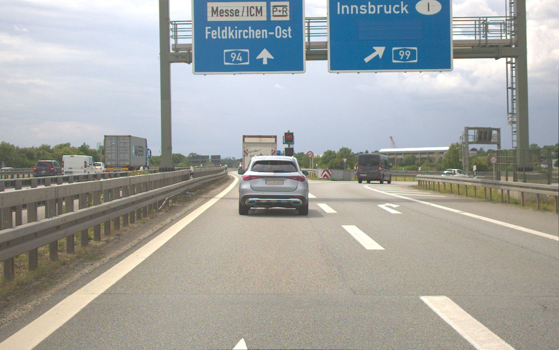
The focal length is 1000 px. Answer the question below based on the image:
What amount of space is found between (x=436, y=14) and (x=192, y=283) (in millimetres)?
32035

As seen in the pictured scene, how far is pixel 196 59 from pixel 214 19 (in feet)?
6.04

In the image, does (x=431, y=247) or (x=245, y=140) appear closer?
(x=431, y=247)

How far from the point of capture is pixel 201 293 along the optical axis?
1108 centimetres

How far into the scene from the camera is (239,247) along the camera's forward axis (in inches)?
677

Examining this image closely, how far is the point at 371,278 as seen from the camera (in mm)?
12796

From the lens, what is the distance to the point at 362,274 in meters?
13.2

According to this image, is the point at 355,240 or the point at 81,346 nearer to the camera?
the point at 81,346

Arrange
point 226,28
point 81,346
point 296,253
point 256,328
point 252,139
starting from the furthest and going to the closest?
point 252,139
point 226,28
point 296,253
point 256,328
point 81,346

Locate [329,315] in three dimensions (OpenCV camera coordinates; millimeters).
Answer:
(496, 1371, 9554)

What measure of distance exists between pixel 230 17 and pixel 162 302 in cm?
3247

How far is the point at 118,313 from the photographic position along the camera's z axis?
31.4ft

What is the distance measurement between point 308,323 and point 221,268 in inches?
191

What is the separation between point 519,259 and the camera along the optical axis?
50.8 ft

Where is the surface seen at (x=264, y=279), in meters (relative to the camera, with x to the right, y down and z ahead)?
(-0.16, 1.35, 12.52)

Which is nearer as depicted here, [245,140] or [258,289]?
[258,289]

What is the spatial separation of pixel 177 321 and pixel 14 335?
1532 millimetres

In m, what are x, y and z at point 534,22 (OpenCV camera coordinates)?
(10.97, -6.32, 42.64)

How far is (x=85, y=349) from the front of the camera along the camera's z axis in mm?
7887

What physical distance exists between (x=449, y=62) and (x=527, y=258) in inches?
1086

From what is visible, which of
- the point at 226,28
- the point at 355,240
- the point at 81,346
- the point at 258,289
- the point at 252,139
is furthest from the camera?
the point at 252,139

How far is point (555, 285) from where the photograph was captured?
39.9 ft

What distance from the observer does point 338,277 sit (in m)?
12.9
